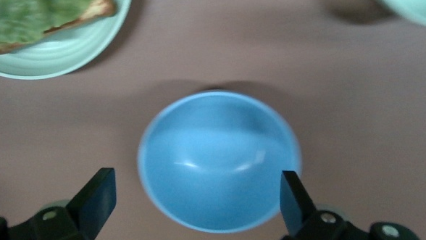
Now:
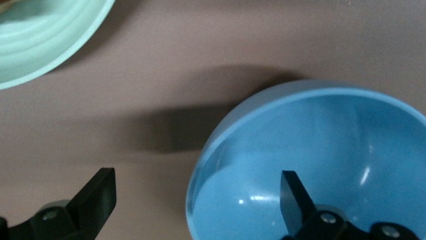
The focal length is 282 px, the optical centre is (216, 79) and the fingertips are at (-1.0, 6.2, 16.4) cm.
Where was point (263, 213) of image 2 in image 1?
[190, 175]
